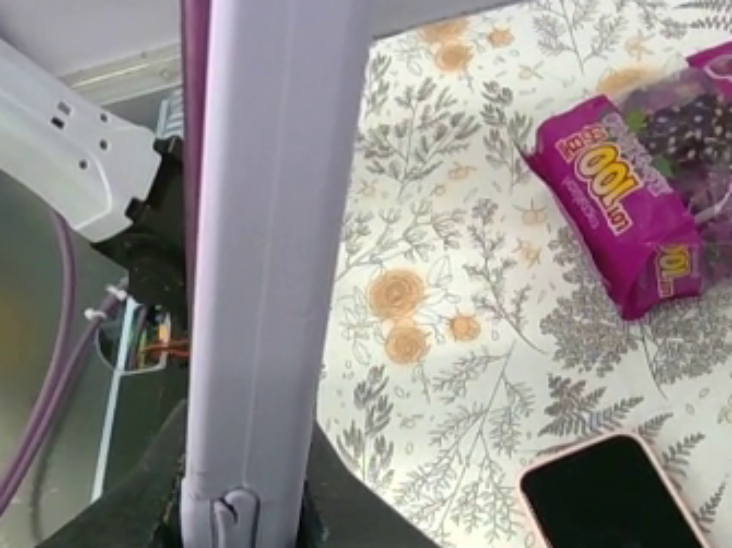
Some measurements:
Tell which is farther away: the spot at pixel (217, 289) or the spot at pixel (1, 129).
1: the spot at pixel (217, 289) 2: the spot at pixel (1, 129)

2

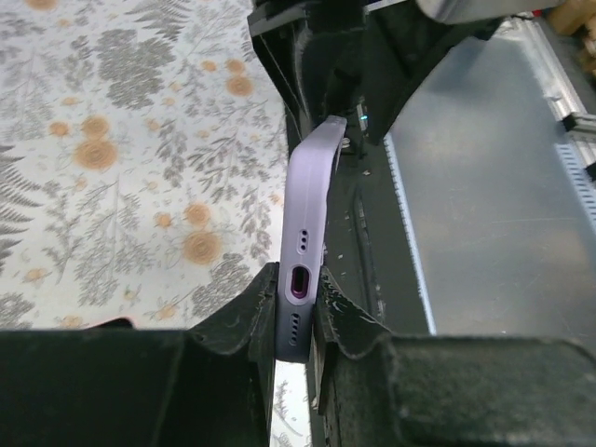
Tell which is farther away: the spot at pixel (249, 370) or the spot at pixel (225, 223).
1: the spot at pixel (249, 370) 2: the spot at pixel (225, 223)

2

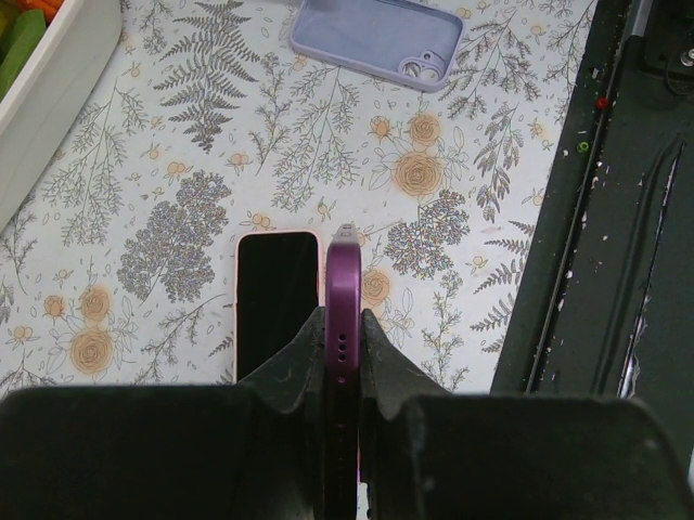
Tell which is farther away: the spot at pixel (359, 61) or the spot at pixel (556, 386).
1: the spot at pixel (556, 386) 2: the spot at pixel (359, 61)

2

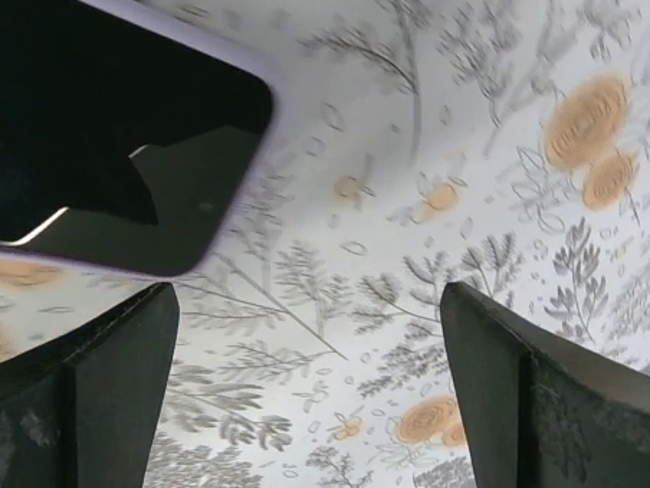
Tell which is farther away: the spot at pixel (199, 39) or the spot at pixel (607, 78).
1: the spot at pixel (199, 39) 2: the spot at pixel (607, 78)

2

